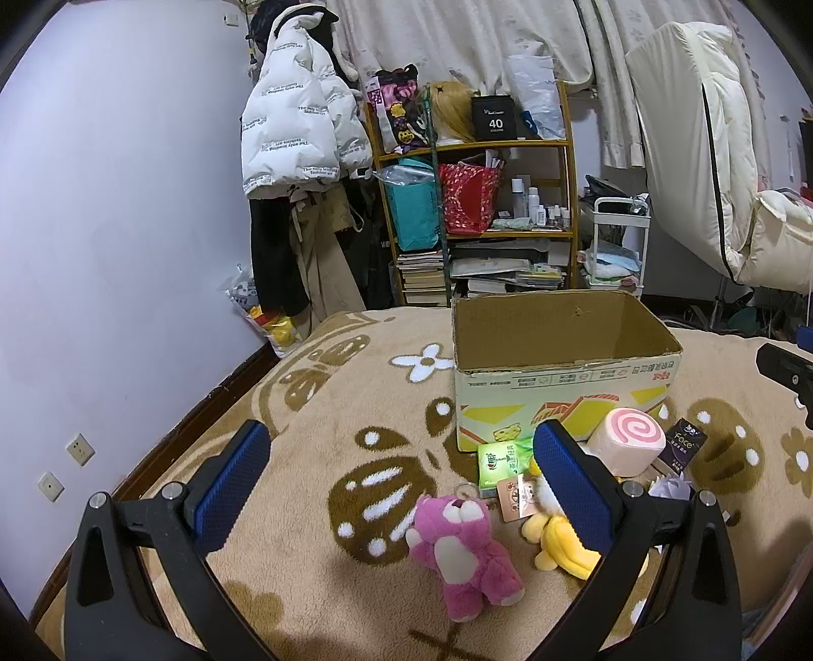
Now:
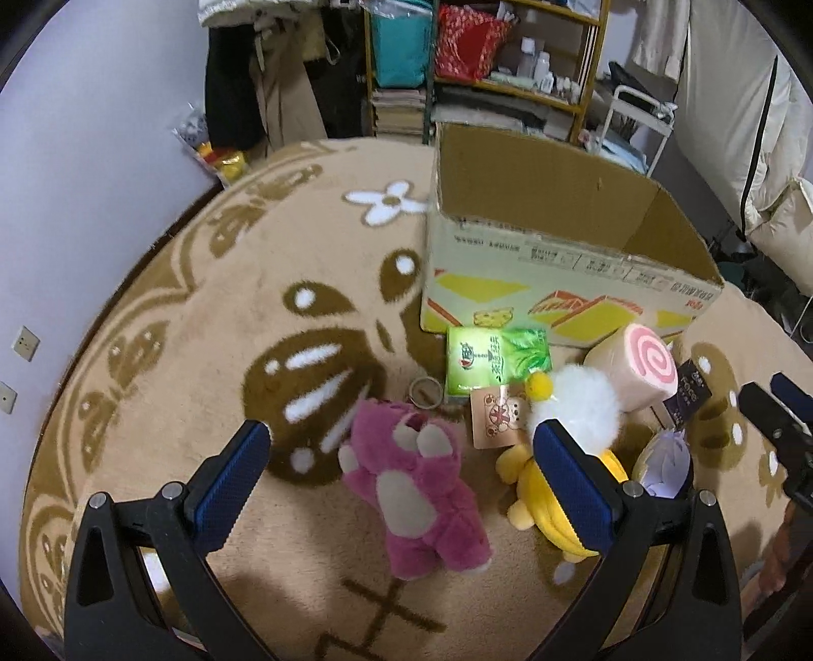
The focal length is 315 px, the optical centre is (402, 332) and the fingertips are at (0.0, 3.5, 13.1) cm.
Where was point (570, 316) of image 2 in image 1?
[562, 418]
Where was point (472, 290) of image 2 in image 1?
[488, 416]
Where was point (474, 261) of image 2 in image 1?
[484, 395]
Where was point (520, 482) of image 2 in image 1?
[542, 539]
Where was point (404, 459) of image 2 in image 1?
[453, 527]
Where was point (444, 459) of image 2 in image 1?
[479, 520]
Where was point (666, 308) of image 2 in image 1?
[637, 388]
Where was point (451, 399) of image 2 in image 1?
[485, 493]
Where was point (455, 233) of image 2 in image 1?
[467, 381]
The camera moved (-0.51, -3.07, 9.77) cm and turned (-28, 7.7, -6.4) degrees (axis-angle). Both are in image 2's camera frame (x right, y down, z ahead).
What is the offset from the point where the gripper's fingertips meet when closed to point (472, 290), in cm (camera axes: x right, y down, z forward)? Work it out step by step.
Match in image 1: (488, 416)
Lens distortion: too large to triangulate
Depth by eye ≈ 19.2 cm
Right of the camera = (x - centre x) × depth / focal length = (472 - 402) × 19.2 / 315 = 4.3 cm
Down from the camera = (y - centre y) × depth / focal length = (290 - 332) × 19.2 / 315 = -2.6 cm
Offset = (right, down, depth) - fingertips = (4.3, -2.6, 19.2) - (0.0, 3.5, 13.1) = (4.3, -6.1, 6.1) cm
Would closing now pinch that exact spot? no
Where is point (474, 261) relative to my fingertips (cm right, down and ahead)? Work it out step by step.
Match in image 1: (484, 395)
Lens distortion: small
Corrected for the turn = (484, 395) rotated by (28, -7.7, 6.4) degrees = (442, 245)
Disparity in x = 442 - 474 = -32 px
Pixels from centre = 442 - 402 = 40 px
Depth = (focal length × move right - pixels from centre × move ahead) / disparity = (315 × (-0.51) - 40 × 9.77) / (-32) = (-160.65 - 390.8) / (-32) = -551.45 / (-32) = 17.2 cm
Right of the camera ≈ 4.1 cm
Down from the camera ≈ -4.0 cm
Offset = (right, down, depth) - fingertips = (4.1, -4.0, 17.2) - (0.0, 3.5, 13.1) = (4.1, -7.5, 4.1) cm
Would closing now pinch that exact spot? no
